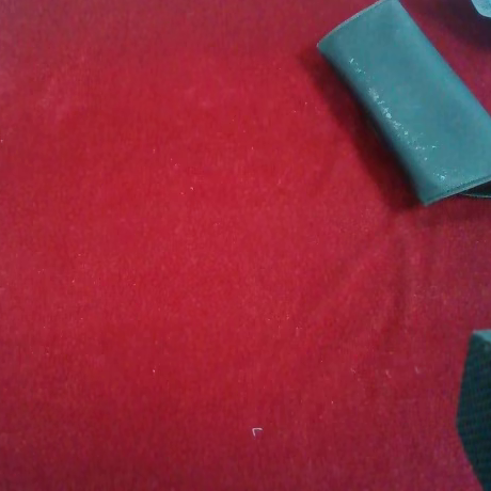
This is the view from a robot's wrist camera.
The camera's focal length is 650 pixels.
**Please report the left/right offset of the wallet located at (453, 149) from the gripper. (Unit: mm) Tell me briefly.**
Just about 179 mm right.

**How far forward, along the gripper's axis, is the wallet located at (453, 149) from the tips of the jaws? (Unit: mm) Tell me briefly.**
I'd say 305 mm.

